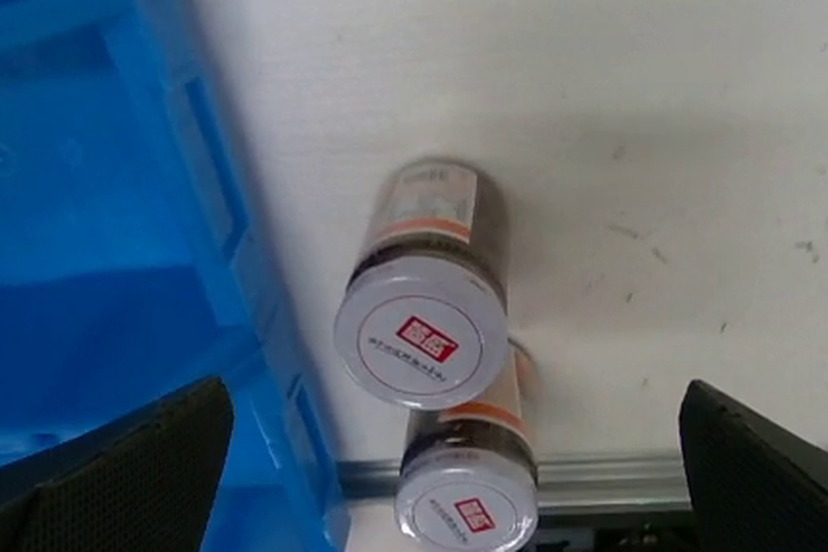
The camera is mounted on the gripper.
In this image, the blue bin at (70, 265) sits on the gripper's left.
The axial distance from the jaws to the blue bin at (70, 265) is 17 centimetres.
